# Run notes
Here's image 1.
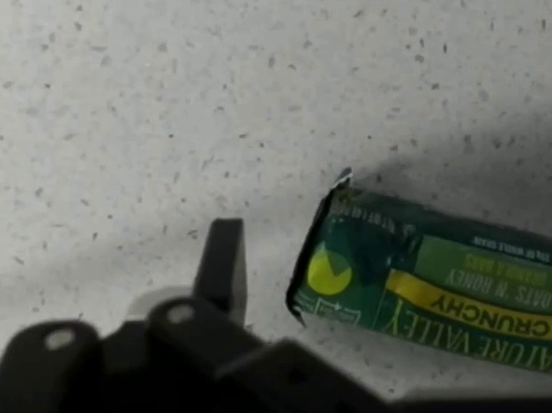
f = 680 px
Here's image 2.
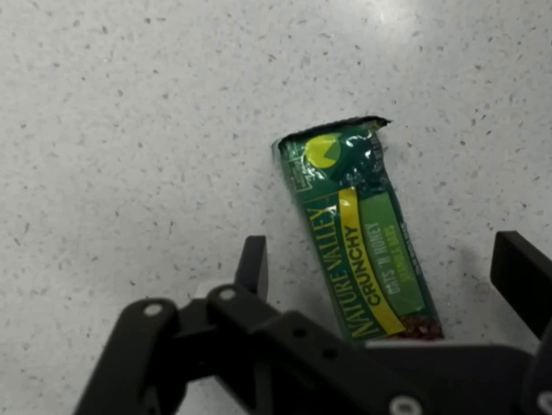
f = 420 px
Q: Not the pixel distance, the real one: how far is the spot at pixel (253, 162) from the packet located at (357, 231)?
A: Roughly 5.8cm
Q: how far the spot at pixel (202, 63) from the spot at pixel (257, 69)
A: Roughly 2.5cm
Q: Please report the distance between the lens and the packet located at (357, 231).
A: Roughly 16.9cm
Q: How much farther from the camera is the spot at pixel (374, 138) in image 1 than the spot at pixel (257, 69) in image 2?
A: 2.9cm
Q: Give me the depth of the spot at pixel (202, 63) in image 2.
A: Roughly 18.9cm
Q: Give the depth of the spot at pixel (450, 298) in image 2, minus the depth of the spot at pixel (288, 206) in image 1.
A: -3.1cm
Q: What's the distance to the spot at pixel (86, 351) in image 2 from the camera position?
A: Roughly 21.8cm
